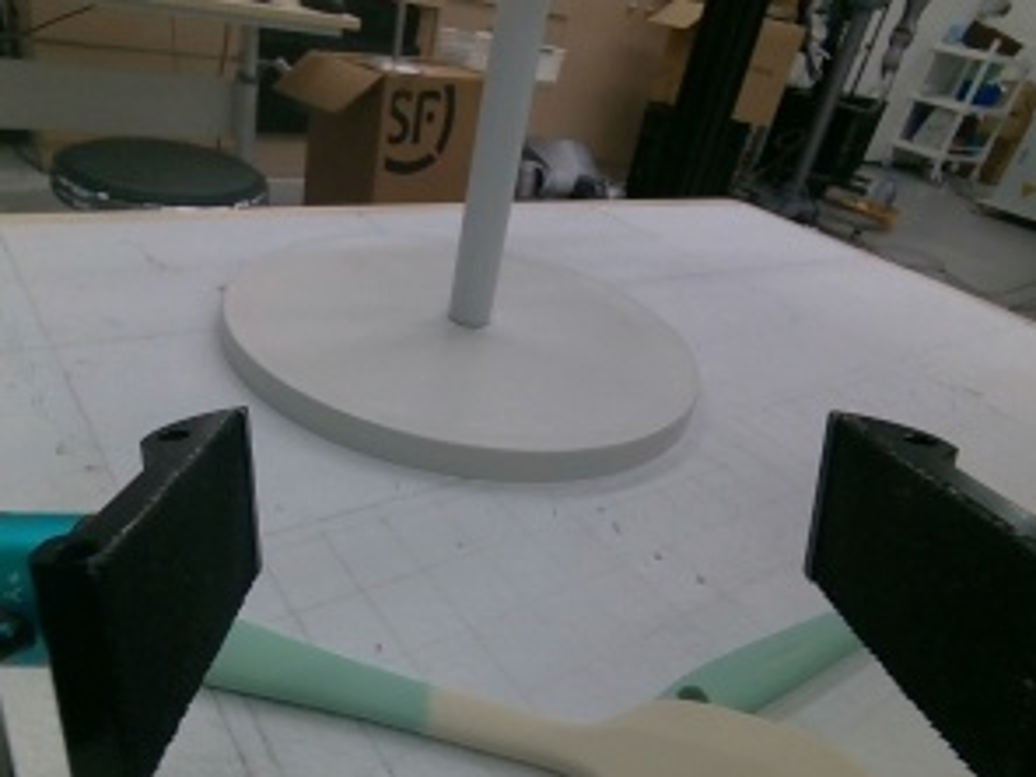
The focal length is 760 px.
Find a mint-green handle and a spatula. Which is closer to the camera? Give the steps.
Mint-green handle: pixel (764, 670), depth ≈ 19.7 cm
Spatula: pixel (694, 771), depth ≈ 16.7 cm
Compare the depths: 16.7 < 19.7
Closer to the camera: spatula
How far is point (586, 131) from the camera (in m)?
3.030
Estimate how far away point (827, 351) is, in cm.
41.5
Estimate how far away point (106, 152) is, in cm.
118.9
